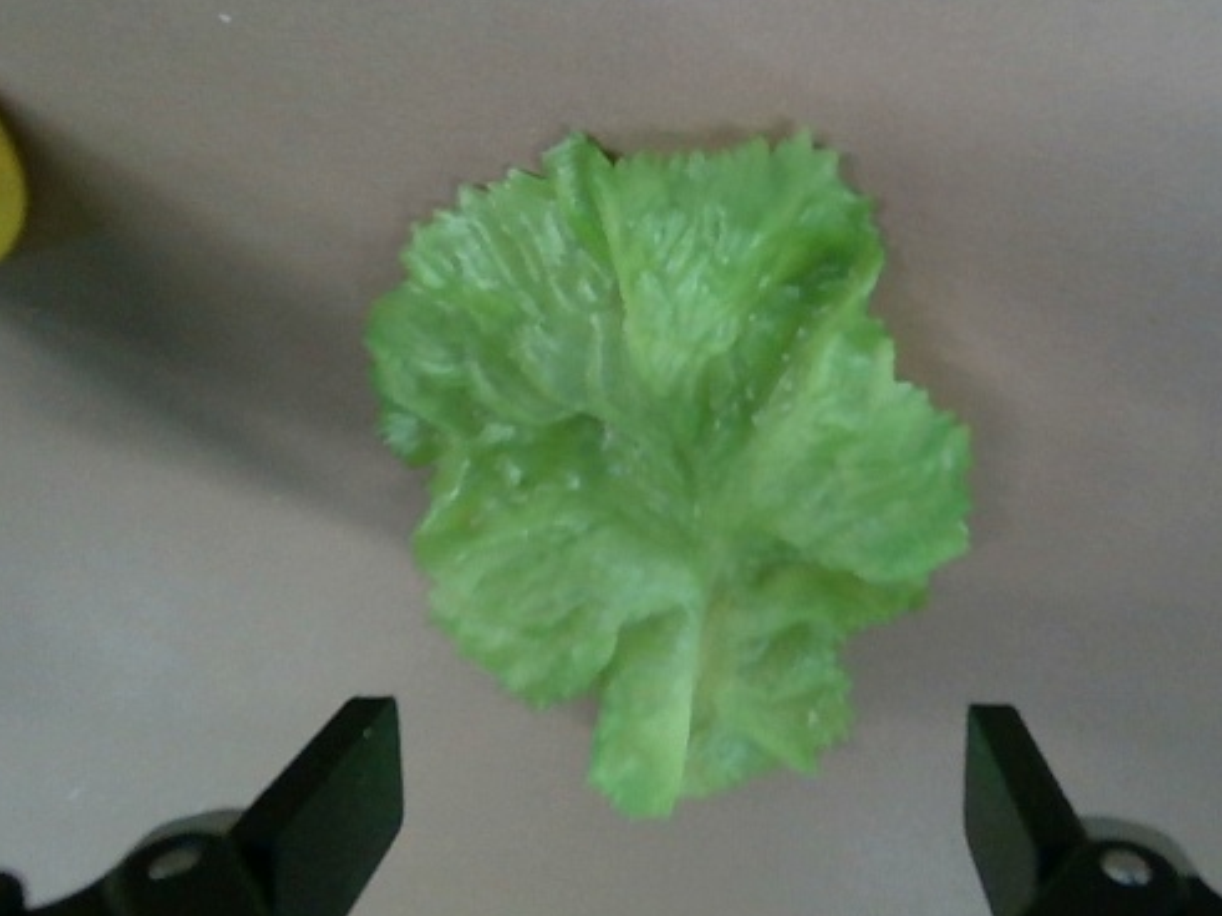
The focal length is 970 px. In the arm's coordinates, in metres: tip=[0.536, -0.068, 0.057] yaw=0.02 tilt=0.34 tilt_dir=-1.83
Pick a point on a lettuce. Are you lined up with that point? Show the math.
Lettuce: pixel (690, 484)
Where the gripper would land: (715, 595)
Gap right in the image ~ -0.003 m
Gap up in the image ~ 0.026 m
Image right, in the arm's axes = (cos(yaw), sin(yaw)) = (cos(0.02), sin(0.02)) = (1.000, 0.020)
Image up, in the arm's axes = (-sin(yaw), cos(yaw)) = (-0.020, 1.000)
Move = gap right * image right + gap up * image up = -0.003 * (1.000, 0.020) + 0.026 * (-0.020, 1.000) = (-0.004, 0.026) m
New position = tip + move = (0.536, -0.068) + (-0.004, 0.026) = (0.532, -0.042) m
Distance to move = sqrt((-0.004)**2 + 0.026**2) = 0.026 m
Lined up (within 0.02 m)? 0.026 >= 0.02, so no
